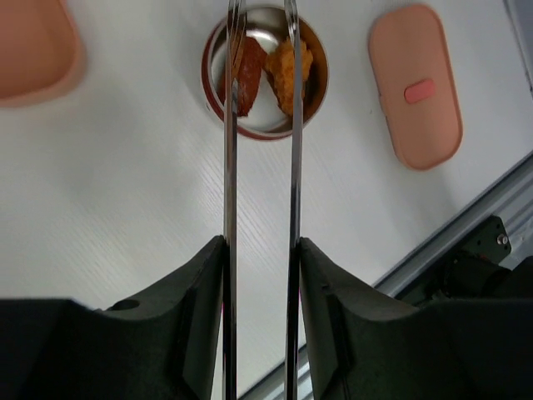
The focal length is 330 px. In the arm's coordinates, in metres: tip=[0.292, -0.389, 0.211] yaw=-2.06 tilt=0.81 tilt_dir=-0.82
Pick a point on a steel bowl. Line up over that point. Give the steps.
Steel bowl: pixel (265, 122)
Going straight down, the gripper lands at: (203, 201)
Error right in the image ≈ 0.061 m
Error up in the image ≈ 0.079 m
Image right, in the arm's axes = (cos(yaw), sin(yaw)) = (cos(-2.06), sin(-2.06)) = (-0.470, -0.883)
Image up, in the arm's axes = (-sin(yaw), cos(yaw)) = (0.883, -0.470)
Move = error right × image right + error up × image up = 0.061 × (-0.470, -0.883) + 0.079 × (0.883, -0.470) = (0.041, -0.091) m
Goal = tip + move = (0.292, -0.389) + (0.041, -0.091) = (0.333, -0.480) m
Distance to move = √(0.041² + (-0.091)²) = 0.100 m
Lined up before the move (within 0.02 m)? 0.100 ≥ 0.02, so no
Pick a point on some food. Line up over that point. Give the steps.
Food: pixel (280, 62)
Going straight down, the gripper lands at: (203, 201)
Error right in the image ≈ 0.062 m
Error up in the image ≈ 0.128 m
Image right, in the arm's axes = (cos(yaw), sin(yaw)) = (cos(-2.06), sin(-2.06)) = (-0.470, -0.883)
Image up, in the arm's axes = (-sin(yaw), cos(yaw)) = (0.883, -0.470)
Move = error right × image right + error up × image up = 0.062 × (-0.470, -0.883) + 0.128 × (0.883, -0.470) = (0.084, -0.115) m
Goal = tip + move = (0.292, -0.389) + (0.084, -0.115) = (0.376, -0.504) m
Distance to move = √(0.084² + (-0.115)²) = 0.142 m
Lined up before the move (within 0.02 m)? 0.142 ≥ 0.02, so no
